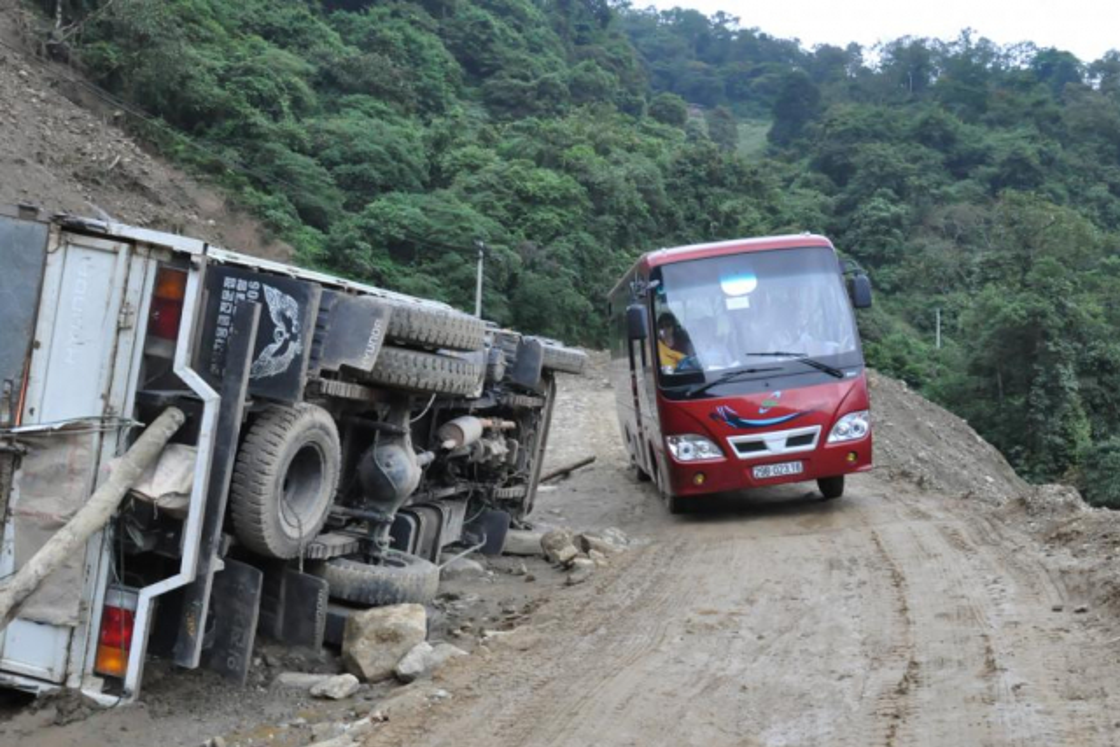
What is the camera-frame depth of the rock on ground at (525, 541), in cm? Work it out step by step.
Edges: (502, 548), (543, 550)
Real span across the view ≈ 35.4 cm
Span in pixels = sqrt((543 - 502)^2 + (550 - 548)^2) = 41 px
Focal length ≈ 1160 px
Distance from the camera = focal length * real span / span in pixels = 1160 * 35.4 / 41 = 1001.6 cm
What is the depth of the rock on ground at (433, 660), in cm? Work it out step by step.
Edges: (396, 678), (459, 646)
Real span across the view ≈ 37.3 cm
Span in pixels = sqrt((459 - 396)^2 + (678 - 646)^2) = 71 px
Distance from the camera = focal length * real span / span in pixels = 1160 * 37.3 / 71 = 609.4 cm
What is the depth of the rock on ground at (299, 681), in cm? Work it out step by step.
Edges: (275, 676), (324, 679)
Real span across the view ≈ 25.3 cm
Span in pixels = sqrt((324 - 275)^2 + (679 - 676)^2) = 49 px
Distance from the camera = focal length * real span / span in pixels = 1160 * 25.3 / 49 = 598.9 cm
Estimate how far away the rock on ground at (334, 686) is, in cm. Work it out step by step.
Edges: (308, 692), (360, 683)
Real span across the view ≈ 26.7 cm
Span in pixels = sqrt((360 - 308)^2 + (692 - 683)^2) = 53 px
Distance from the camera = focal length * real span / span in pixels = 1160 * 26.7 / 53 = 584.4 cm
